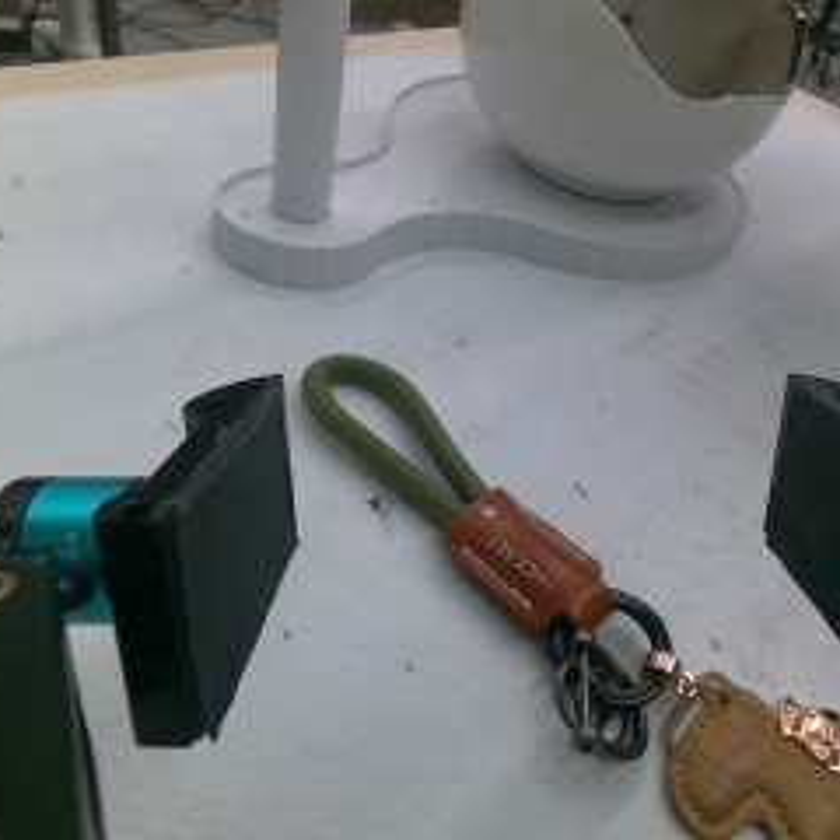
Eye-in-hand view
### Measuring horizontal pixel position from the image's left edge, is the brown leather tag near 533,568 farther from that edge than the keychain near 778,768?
[A] no [B] yes
A

### Along the camera's left-right direction, which way would the keychain near 778,768 have to move to get farther from the brown leather tag near 533,568: right or left?
[A] right [B] left
A

### If the image were displayed upside down on a monitor, which of the keychain near 778,768 or the brown leather tag near 533,568 would a viewer see further up the screen?
[A] the brown leather tag [B] the keychain
B

